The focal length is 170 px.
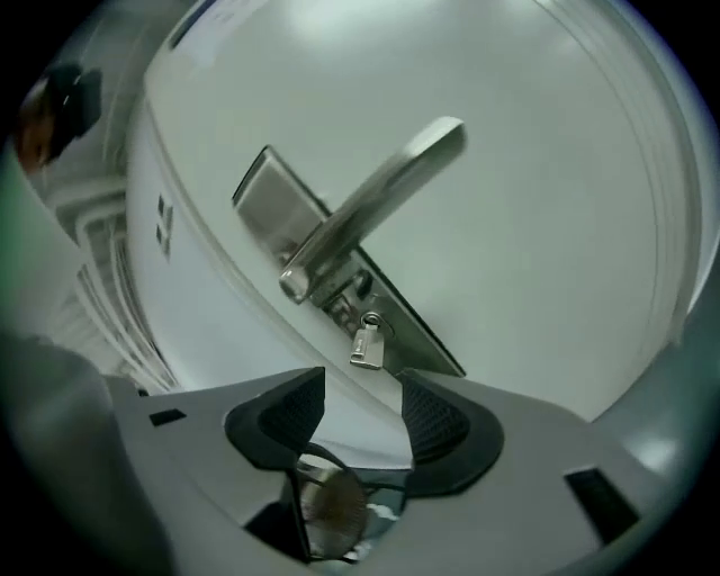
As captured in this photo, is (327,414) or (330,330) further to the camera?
(327,414)

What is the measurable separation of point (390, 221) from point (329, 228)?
69 millimetres

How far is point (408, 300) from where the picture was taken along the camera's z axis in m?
0.155

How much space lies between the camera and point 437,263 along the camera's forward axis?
5.40 inches

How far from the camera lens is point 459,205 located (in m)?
0.116

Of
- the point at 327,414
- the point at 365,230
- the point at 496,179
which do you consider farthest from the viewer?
the point at 327,414

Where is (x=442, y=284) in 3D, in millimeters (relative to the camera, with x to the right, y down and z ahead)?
(70, -2, 142)

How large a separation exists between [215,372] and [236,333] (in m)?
0.568

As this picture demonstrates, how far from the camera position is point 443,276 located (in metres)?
0.140

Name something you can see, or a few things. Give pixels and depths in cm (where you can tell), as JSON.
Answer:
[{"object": "small silver key", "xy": [368, 342], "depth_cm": 13.1}, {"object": "steel lock plate", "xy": [336, 270]}]

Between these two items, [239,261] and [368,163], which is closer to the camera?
[368,163]

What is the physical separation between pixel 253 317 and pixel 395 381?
306 millimetres

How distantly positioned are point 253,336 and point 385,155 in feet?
1.422

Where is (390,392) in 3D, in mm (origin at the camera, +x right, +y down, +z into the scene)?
(37, 142, 205)

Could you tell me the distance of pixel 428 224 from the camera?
5.00 inches

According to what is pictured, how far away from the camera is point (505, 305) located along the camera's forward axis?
5.35 inches

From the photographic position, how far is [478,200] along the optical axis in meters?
0.111

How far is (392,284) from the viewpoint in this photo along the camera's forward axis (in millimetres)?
151
